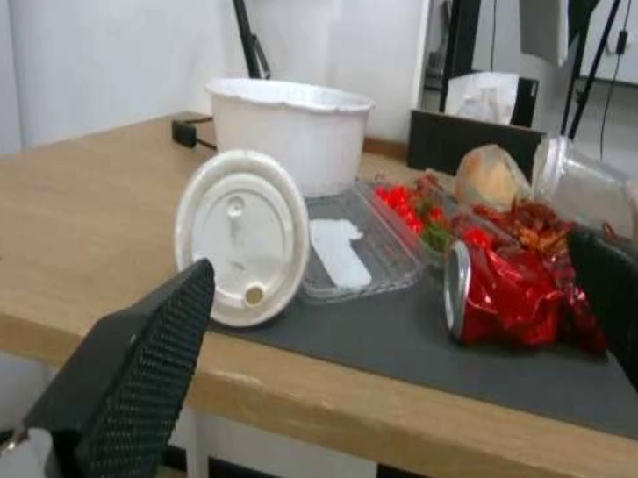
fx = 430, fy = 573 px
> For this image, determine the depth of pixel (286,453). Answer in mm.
Approximately 1104 mm
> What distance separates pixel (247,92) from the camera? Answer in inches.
Approximately 25.4 in
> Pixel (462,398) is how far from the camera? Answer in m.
Approximately 0.257 m
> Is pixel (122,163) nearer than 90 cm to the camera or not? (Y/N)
Y
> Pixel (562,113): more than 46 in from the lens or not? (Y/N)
Y
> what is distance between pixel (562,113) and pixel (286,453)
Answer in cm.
Approximately 239.0 cm
